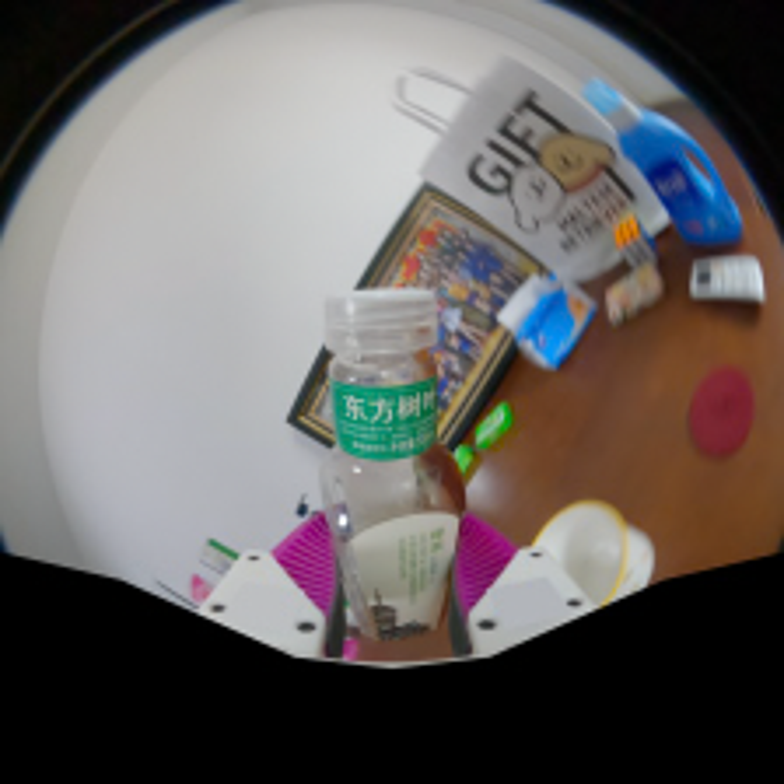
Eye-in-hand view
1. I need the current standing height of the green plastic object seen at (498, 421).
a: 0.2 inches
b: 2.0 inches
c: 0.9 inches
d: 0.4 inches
c
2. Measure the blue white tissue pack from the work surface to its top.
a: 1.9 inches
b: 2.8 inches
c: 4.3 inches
c
